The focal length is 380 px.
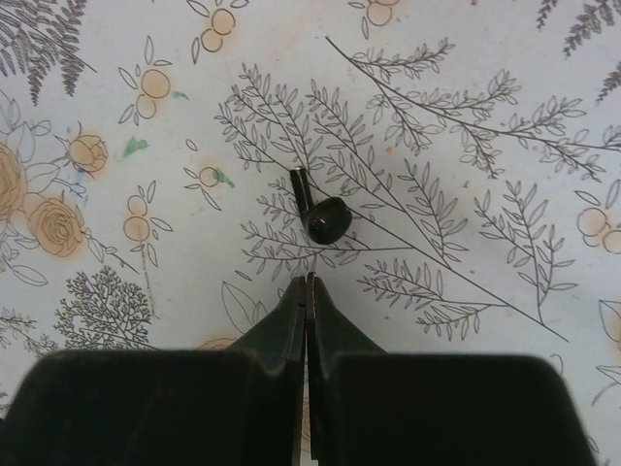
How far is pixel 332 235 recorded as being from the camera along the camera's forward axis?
5.53 inches

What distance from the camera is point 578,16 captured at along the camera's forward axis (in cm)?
11.9

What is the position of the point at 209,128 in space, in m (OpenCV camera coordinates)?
(-0.040, -0.043, 0.151)

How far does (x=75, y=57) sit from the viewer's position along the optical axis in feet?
0.520

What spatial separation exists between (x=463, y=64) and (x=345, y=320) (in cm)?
9.6

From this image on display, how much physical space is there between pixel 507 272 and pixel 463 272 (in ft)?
0.050

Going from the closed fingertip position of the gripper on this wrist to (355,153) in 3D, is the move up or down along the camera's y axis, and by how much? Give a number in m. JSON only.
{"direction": "up", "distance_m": 0.050}

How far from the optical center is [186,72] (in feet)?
0.490

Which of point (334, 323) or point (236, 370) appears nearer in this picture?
point (236, 370)

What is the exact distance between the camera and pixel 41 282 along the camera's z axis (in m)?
0.182

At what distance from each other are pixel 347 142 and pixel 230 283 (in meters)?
0.075

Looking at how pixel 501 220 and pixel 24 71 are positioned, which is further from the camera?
pixel 24 71

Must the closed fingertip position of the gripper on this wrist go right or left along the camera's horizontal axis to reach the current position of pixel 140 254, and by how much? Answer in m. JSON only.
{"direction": "left", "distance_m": 0.074}

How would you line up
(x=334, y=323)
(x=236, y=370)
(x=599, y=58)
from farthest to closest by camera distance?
1. (x=599, y=58)
2. (x=334, y=323)
3. (x=236, y=370)

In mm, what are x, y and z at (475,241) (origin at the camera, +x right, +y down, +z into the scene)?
(60, 1, 137)

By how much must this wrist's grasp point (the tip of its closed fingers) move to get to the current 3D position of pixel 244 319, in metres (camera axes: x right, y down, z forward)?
(-0.027, 0.016, 0.013)

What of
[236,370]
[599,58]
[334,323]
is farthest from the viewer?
[599,58]

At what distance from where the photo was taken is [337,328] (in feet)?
0.304

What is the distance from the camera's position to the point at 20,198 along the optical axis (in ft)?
0.578

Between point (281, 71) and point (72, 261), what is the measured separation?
0.422 ft

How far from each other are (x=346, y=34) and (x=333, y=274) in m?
0.088

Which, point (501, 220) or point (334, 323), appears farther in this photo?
point (501, 220)

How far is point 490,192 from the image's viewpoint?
0.133 meters

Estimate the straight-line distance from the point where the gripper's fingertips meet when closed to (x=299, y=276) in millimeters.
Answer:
7

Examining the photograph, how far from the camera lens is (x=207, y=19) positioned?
5.67 inches

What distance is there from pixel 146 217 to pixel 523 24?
0.520 ft

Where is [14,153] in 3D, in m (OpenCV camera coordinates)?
(-0.136, -0.038, 0.173)
